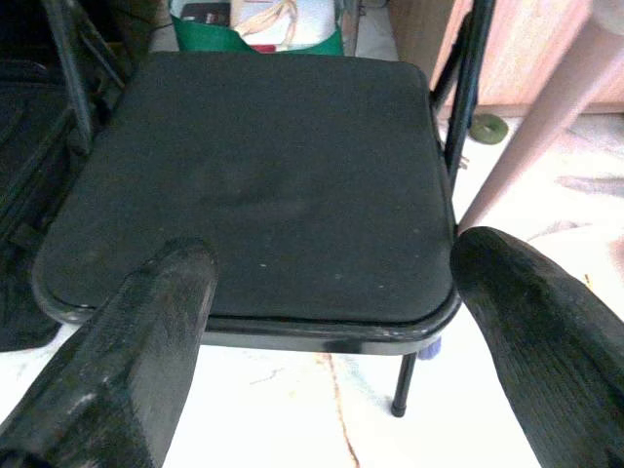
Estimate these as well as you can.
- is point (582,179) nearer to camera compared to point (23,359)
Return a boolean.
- false
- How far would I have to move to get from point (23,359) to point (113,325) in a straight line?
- 85.0 centimeters
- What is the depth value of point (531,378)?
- 7.2 centimeters
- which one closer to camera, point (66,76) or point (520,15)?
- point (66,76)
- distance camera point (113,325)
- 6.4 centimeters
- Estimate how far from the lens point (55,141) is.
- 69.5 centimeters
